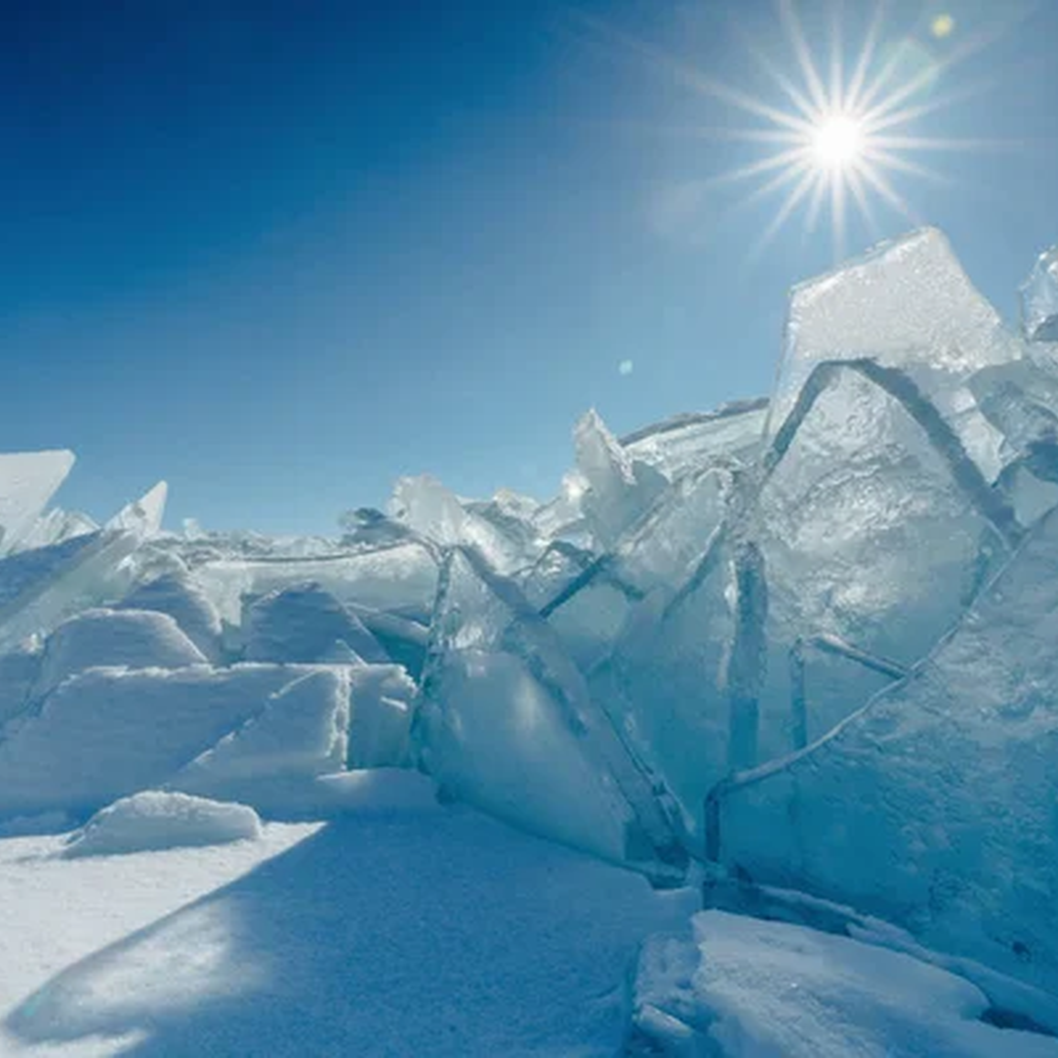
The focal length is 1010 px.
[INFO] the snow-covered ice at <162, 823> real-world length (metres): 0.371
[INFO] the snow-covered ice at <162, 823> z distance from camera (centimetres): 201.4
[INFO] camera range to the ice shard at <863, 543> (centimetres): 203.6
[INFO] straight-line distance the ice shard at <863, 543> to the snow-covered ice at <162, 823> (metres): 1.506
